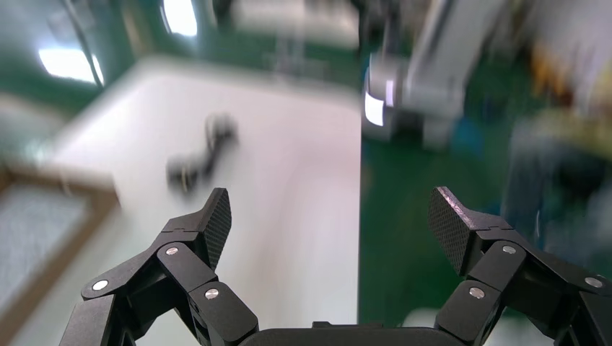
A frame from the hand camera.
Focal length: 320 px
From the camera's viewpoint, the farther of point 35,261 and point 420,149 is point 420,149.
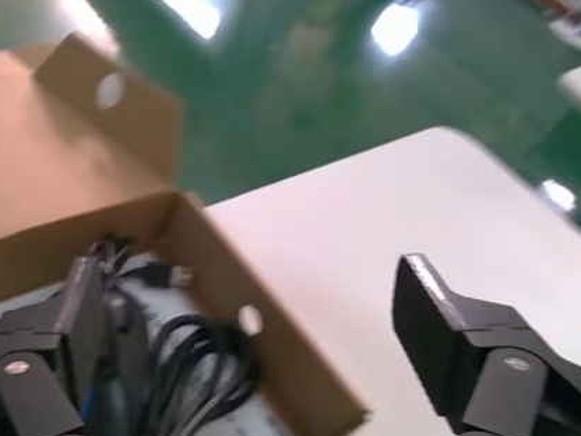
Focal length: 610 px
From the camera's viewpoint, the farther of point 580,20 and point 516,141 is point 580,20.
